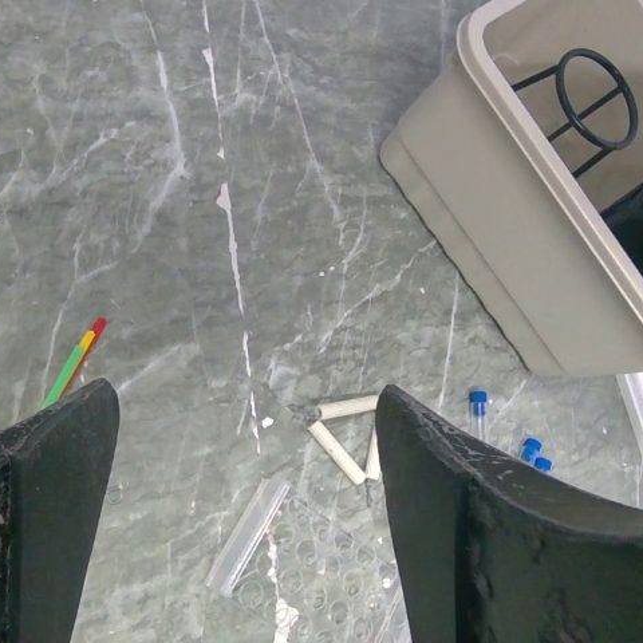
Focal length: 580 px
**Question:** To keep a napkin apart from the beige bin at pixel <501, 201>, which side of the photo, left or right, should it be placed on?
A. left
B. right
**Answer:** A. left

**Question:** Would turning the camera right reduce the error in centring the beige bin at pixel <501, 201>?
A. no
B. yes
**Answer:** B. yes

